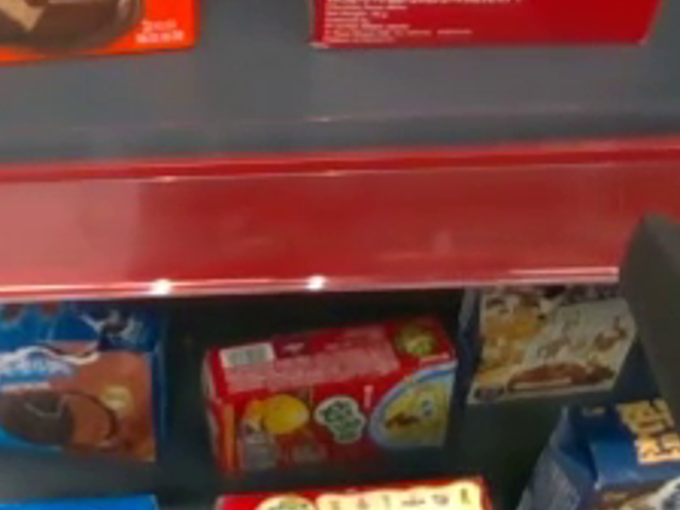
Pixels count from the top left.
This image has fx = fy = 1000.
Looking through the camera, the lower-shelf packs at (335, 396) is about 58.5 centimetres away.
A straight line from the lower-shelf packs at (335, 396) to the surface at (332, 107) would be 33.6 centimetres long.
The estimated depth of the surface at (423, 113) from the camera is 27.3 centimetres.
